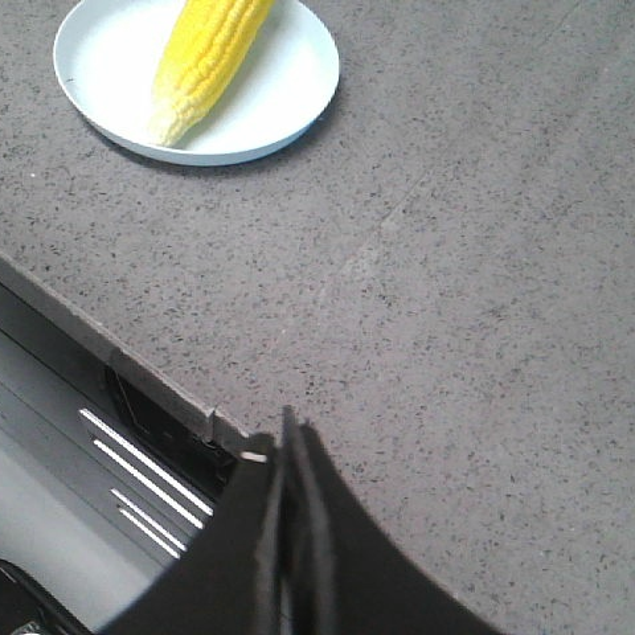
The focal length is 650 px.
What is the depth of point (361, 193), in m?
0.40
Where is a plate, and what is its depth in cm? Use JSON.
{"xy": [111, 40], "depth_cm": 44.8}
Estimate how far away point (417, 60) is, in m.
0.48
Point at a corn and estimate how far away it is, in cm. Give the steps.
Location: (214, 32)
Edges: (165, 46), (229, 80)
Size in pixels = sqrt((229 - 165)**2 + (80 - 46)**2) = 72 px
Actual size ~ 4.3 cm
Depth = focal length * actual size / size in pixels = 650 * 4.3 / 72 = 38.8 cm
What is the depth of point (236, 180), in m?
0.40
